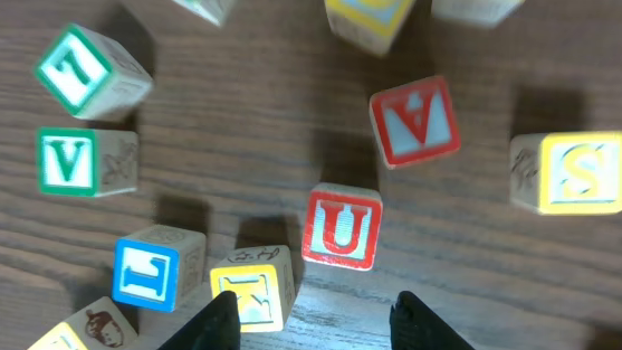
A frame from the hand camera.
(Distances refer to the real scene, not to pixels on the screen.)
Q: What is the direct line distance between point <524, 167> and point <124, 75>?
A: Roughly 7.0 in
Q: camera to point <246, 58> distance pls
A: Roughly 7.0 in
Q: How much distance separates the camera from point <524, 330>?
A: Roughly 6.7 in
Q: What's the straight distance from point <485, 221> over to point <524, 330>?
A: Roughly 2.2 in
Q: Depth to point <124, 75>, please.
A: Roughly 6.4 in
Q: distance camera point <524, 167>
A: Roughly 5.9 in
